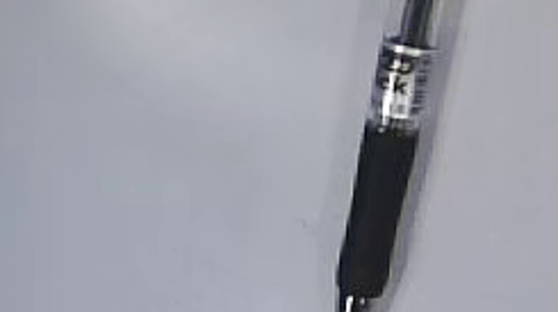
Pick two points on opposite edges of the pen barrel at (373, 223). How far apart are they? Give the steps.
Real span ≈ 3.8 cm
Endpoints: (360, 295), (391, 131)
Span in the image = sqrt((391 - 360)^2 + (295 - 131)^2) = 167 px
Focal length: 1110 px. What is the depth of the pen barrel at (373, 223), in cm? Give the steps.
Depth = focal length * real span / span in the image = 1110 * 3.8 / 167 = 25.3 cm
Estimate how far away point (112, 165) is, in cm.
27.9
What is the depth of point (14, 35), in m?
0.282
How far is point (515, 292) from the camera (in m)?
0.243
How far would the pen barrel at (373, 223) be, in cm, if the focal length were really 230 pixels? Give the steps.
Depth = focal length * real span / span in the image = 230 * 3.8 / 167 = 5.2 cm
